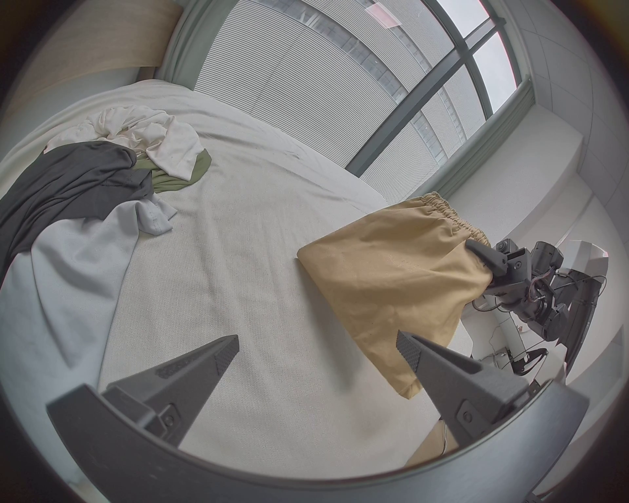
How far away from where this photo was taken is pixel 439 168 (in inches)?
53.51

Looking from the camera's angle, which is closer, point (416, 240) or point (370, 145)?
point (416, 240)

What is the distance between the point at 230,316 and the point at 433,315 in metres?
0.222

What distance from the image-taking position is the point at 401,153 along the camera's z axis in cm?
125.9

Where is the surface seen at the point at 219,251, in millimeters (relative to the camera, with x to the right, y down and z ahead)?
(-132, 0, 219)

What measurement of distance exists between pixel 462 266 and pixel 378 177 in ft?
4.933

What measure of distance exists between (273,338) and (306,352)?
50 millimetres

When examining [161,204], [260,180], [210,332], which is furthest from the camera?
[260,180]

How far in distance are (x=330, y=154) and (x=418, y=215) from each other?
1.278 metres

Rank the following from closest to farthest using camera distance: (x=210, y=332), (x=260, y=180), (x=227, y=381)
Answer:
(x=227, y=381)
(x=210, y=332)
(x=260, y=180)

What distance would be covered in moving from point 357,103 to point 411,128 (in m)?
0.504

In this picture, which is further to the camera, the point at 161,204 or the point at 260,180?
the point at 260,180

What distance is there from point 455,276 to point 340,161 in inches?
56.20

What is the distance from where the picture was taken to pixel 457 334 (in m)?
0.586

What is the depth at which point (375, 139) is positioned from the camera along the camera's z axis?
3.889 ft

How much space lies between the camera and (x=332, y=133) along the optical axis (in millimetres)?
1123

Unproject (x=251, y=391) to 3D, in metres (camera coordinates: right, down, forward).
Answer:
(-0.065, 0.144, 0.137)

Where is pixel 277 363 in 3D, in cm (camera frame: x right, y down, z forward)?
(-4.3, 13.2, 17.4)

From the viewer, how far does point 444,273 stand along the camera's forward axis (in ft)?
0.513

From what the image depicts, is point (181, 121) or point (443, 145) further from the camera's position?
point (443, 145)

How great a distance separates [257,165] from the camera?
16.53 inches

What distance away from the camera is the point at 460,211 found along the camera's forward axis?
4.751 feet

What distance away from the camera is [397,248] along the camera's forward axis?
0.713 feet
